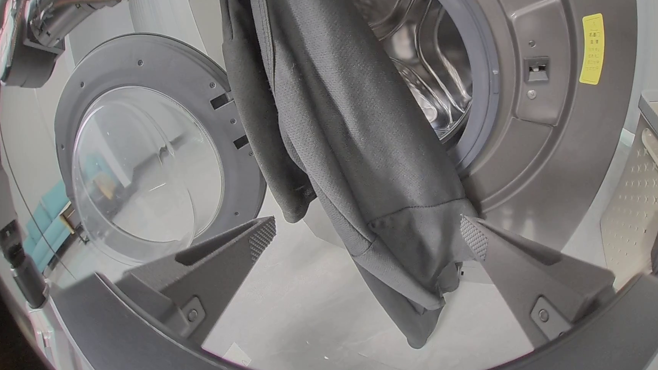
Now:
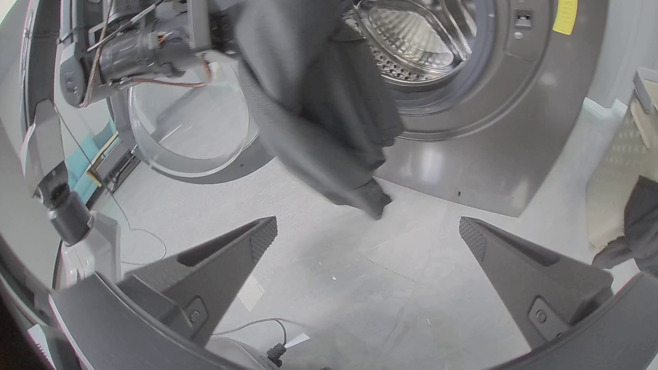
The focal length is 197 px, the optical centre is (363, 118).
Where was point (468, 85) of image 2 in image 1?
[466, 163]
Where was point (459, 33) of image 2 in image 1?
[442, 85]
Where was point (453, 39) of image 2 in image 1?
[434, 93]
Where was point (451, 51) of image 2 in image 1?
[434, 106]
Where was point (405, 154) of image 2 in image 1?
hidden
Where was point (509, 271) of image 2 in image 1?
on the gripper
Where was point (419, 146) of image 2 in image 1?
hidden
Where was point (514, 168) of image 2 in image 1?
hidden
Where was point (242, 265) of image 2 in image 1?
on the gripper
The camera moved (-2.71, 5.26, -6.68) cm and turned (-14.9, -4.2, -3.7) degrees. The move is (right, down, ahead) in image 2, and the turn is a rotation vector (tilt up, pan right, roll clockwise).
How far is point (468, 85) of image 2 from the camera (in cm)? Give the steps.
Match in image 1: (466, 163)
Lens distortion: too large to triangulate
Depth by eye ≈ 26.1 cm
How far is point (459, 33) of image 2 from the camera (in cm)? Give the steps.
Match in image 1: (442, 85)
Lens distortion: too large to triangulate
Depth by eye ≈ 47.8 cm
